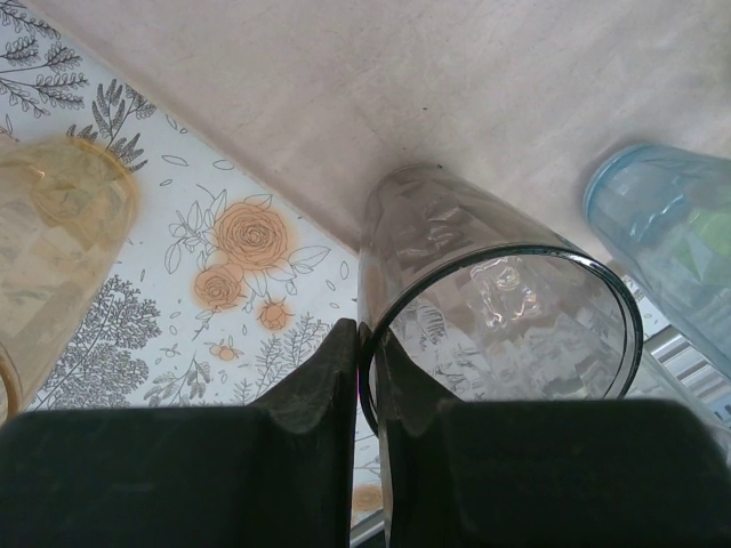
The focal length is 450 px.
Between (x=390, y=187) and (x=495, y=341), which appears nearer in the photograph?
(x=495, y=341)

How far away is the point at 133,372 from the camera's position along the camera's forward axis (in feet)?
0.986

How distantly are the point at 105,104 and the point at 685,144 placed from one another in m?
0.306

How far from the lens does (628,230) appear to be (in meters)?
0.220

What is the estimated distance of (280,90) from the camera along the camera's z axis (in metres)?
0.215

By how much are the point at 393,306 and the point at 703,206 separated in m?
0.151

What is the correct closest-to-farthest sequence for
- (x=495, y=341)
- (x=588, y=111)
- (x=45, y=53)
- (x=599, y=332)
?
(x=599, y=332)
(x=495, y=341)
(x=45, y=53)
(x=588, y=111)

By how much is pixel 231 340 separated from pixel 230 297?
3.4cm

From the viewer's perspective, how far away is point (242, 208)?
24.8 cm

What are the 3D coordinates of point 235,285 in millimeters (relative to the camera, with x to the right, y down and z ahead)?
(-76, 7, 273)

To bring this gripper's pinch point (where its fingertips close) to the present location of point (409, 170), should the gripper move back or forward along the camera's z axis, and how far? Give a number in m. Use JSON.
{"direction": "forward", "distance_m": 0.091}

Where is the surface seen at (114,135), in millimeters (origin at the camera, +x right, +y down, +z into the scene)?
(-123, -70, 222)

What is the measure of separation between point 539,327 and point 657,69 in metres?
0.162

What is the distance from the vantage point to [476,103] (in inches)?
8.87

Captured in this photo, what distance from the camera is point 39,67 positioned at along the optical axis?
0.204 metres

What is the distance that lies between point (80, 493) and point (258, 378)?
62mm

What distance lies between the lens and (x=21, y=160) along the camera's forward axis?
0.179 meters

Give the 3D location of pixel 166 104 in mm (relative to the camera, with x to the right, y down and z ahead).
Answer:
(-94, -82, 214)

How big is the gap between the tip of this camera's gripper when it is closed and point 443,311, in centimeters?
4.4

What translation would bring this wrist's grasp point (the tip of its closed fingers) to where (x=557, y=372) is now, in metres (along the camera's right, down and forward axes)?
(0.066, 0.015, 0.004)

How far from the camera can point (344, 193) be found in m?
0.244

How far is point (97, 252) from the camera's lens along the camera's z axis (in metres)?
0.182

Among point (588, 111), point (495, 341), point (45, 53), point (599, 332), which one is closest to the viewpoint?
point (599, 332)

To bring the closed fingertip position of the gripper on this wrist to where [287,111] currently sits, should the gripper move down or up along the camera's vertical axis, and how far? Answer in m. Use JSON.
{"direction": "up", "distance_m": 0.100}

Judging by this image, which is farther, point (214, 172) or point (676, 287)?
point (214, 172)

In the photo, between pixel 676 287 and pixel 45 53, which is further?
pixel 45 53

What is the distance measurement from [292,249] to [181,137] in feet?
0.275
